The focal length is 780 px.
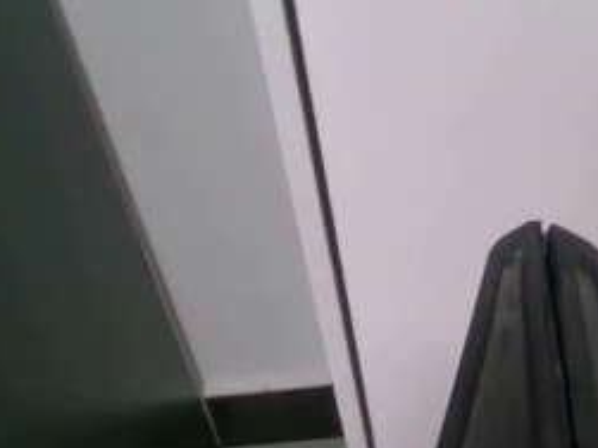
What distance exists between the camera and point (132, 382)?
0.550 metres

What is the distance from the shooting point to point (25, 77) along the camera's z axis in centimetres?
45.6

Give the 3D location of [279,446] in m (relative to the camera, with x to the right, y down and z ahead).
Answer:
(-0.016, 0.203, 0.722)

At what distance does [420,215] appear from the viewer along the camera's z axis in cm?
25.9

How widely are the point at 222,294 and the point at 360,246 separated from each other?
37.7 cm

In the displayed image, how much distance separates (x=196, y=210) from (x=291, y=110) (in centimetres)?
35.2

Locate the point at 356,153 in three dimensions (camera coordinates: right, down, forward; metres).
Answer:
(0.018, -0.021, 0.245)

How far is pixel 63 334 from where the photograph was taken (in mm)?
463

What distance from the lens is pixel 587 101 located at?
0.232m

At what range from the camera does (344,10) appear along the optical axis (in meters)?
0.219

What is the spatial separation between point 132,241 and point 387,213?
34.8cm

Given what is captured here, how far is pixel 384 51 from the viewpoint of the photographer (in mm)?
226

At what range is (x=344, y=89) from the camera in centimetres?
23.3

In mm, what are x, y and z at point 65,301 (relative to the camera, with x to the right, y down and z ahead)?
(-125, 44, 471)

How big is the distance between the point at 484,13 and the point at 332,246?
0.300ft

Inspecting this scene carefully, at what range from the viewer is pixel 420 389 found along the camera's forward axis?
31.1cm

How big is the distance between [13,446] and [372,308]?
0.210m
